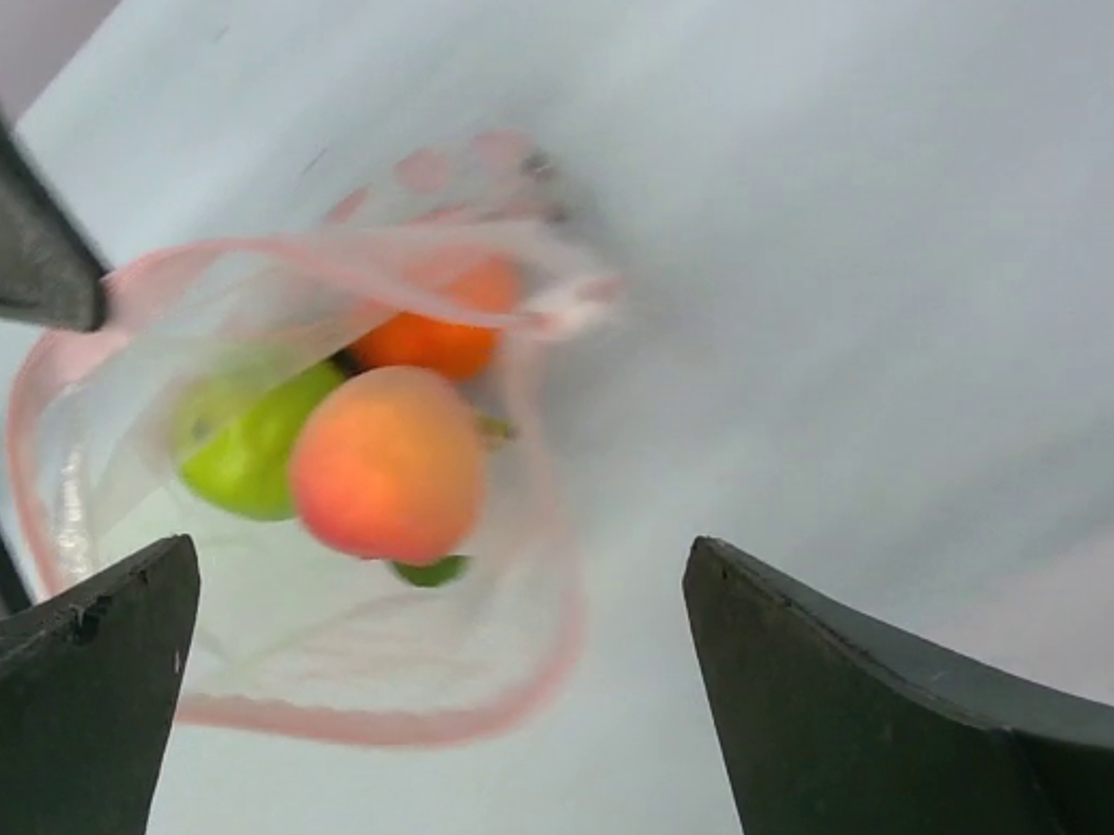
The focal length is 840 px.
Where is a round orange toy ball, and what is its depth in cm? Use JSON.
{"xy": [388, 457], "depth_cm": 29.2}
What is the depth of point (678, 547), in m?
0.386
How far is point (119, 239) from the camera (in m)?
0.571
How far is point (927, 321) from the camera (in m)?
0.363
